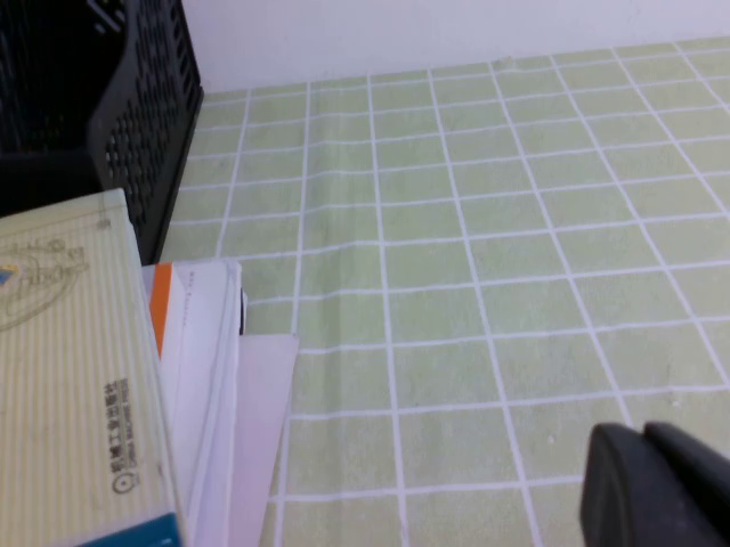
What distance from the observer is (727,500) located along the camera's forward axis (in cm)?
8.7

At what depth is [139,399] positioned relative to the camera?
0.639 feet

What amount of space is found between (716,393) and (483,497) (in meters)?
0.117

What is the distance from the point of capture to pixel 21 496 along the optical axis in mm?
178

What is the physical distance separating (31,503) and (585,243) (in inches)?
11.94

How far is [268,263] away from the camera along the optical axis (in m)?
0.389

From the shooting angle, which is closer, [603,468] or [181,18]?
[603,468]

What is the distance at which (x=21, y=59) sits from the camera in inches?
16.79

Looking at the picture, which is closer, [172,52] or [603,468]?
[603,468]

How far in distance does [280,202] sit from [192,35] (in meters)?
0.181

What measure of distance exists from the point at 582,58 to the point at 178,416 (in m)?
0.425

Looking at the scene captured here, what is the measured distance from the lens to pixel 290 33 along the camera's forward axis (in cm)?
52.8

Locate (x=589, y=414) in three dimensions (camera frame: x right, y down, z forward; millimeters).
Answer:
(101, 58, 301)

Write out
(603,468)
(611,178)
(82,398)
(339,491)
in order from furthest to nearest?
(611,178)
(339,491)
(82,398)
(603,468)

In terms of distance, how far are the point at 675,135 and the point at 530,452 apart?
0.886ft

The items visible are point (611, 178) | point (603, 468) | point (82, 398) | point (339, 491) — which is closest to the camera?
point (603, 468)

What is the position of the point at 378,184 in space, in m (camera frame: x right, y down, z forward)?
(0.014, -0.062, 0.439)

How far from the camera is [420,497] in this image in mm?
277

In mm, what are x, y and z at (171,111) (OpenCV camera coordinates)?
(-118, -110, 445)

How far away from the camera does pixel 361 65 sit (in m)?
0.549

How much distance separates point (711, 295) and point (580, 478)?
13.1 centimetres

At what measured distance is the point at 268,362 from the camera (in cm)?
33.2

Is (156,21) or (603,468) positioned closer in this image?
(603,468)
